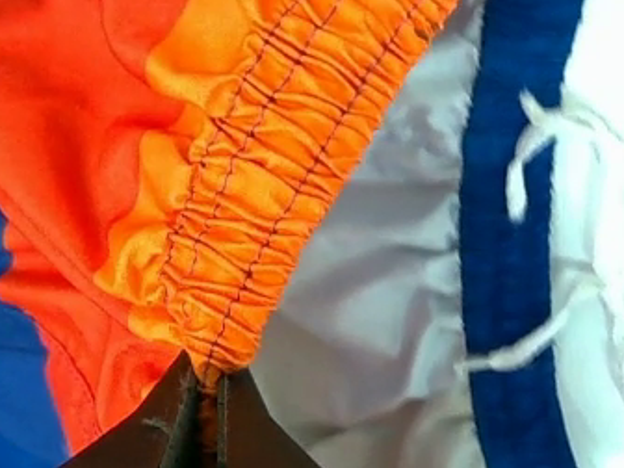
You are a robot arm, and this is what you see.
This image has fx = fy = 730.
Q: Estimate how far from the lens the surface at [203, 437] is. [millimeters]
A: I'd estimate 103 mm.
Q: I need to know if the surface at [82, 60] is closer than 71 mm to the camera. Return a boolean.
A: false
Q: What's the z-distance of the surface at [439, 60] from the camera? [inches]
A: Its depth is about 8.1 in.
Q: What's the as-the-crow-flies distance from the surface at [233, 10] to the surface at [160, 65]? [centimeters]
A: Roughly 2.2 cm in a straight line.
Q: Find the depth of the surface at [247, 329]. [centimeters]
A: 13.2 cm or so.
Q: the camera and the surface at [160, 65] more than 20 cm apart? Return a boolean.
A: false
